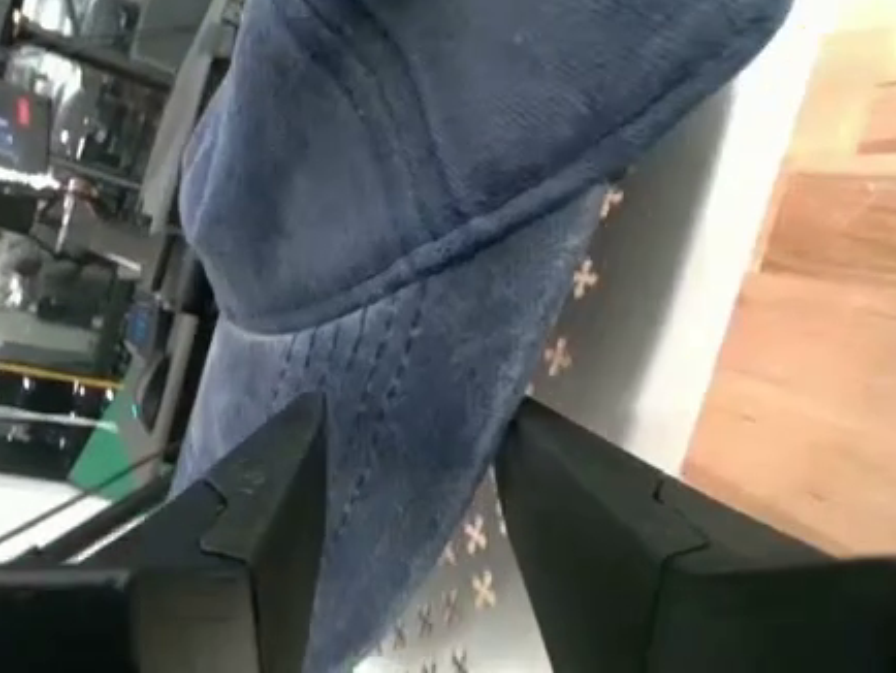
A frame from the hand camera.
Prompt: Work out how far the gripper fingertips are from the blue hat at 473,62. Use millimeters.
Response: 55 millimeters

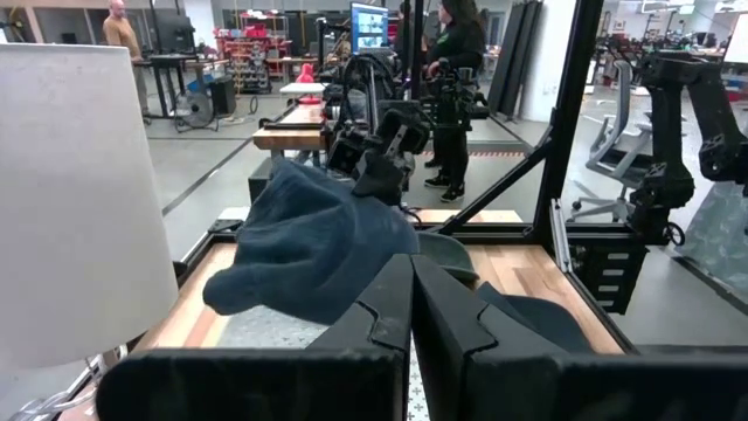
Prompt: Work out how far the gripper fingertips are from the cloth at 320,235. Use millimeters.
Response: 272 millimeters

